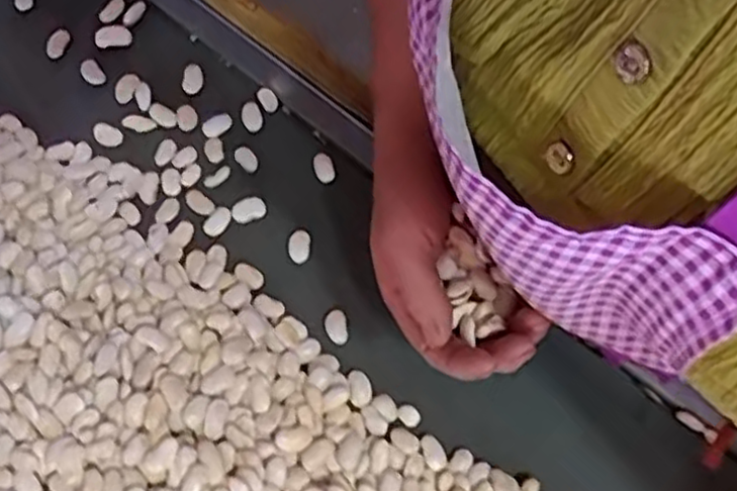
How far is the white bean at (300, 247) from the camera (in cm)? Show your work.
Endpoints: (300, 229), (297, 264)
Real size ≈ 2.2 cm
Apparent size = √((300 - 297)² + (264 - 229)²) = 35 px
Focal length ≈ 730 px
Depth = focal length · real size / apparent size = 730 · 2.2 / 35 = 45.9 cm
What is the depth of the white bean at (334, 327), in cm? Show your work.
Endpoints: (335, 309), (338, 345)
Real size ≈ 2.2 cm
Apparent size = √((338 - 335)² + (345 - 309)²) = 36 px
Depth = focal length · real size / apparent size = 730 · 2.2 / 36 = 44.6 cm
